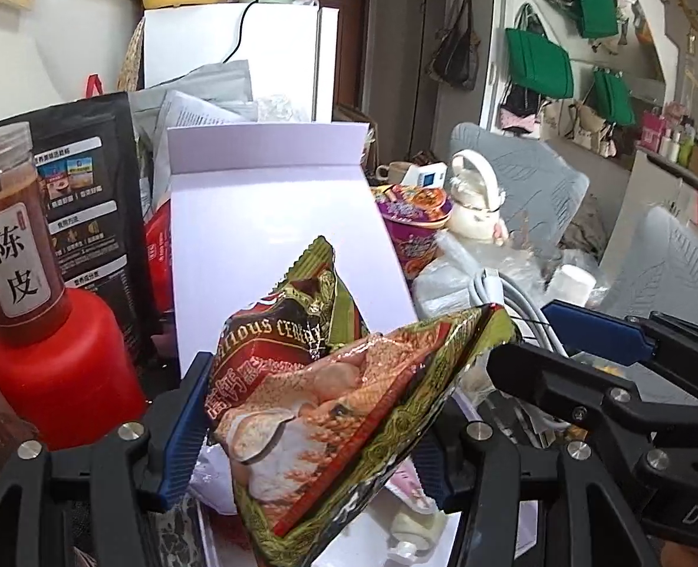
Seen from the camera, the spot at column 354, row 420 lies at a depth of 67 mm.
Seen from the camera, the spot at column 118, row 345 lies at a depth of 192 mm.
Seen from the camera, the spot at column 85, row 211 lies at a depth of 222 mm.
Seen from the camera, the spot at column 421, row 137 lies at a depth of 2873 mm.
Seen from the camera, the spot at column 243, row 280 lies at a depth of 316 mm.
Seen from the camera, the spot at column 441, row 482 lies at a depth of 73 mm.
